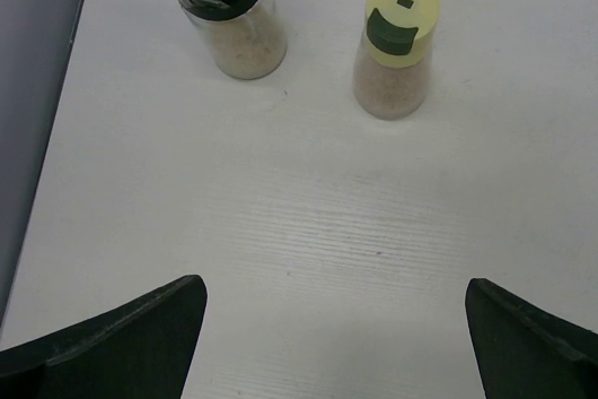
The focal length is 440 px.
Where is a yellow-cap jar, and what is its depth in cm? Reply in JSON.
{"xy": [395, 49], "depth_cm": 27.6}
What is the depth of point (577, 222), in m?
0.358
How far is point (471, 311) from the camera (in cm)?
14.5
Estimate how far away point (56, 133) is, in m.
0.374
